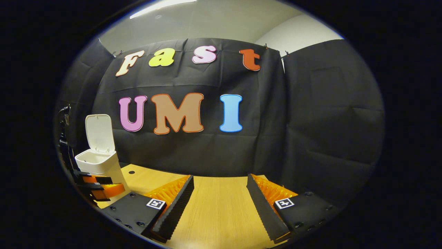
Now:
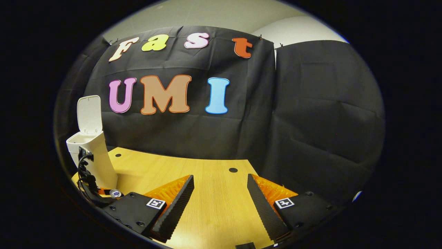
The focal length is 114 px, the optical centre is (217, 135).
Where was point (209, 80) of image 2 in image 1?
[221, 97]
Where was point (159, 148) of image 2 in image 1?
[174, 167]
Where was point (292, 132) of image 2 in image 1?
[307, 144]
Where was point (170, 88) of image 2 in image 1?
[182, 107]
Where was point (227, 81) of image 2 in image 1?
[240, 98]
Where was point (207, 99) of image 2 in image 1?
[220, 117]
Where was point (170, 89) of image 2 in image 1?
[183, 108]
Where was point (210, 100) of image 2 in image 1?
[224, 118]
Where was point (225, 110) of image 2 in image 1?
[240, 127]
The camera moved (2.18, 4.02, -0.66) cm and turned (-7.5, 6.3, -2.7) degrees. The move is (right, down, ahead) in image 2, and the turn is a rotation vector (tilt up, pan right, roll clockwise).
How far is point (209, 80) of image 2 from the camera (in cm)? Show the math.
Match in image 1: (221, 97)
Lens distortion: too large to triangulate
Depth by eye ≈ 68.2 cm
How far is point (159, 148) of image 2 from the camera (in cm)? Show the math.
Match in image 1: (174, 167)
Lens distortion: too large to triangulate
Depth by eye ≈ 76.3 cm
